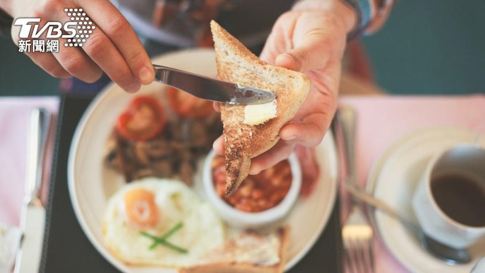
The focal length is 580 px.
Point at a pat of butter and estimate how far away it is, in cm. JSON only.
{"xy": [259, 113], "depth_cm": 43.8}
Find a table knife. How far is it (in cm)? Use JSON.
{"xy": [211, 87], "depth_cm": 44.0}
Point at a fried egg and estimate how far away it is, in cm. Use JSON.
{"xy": [158, 220], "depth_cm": 54.7}
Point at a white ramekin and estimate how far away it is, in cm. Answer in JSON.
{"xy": [252, 216], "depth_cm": 52.5}
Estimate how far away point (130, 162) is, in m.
0.577
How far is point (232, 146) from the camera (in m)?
0.441
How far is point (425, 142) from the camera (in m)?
0.558
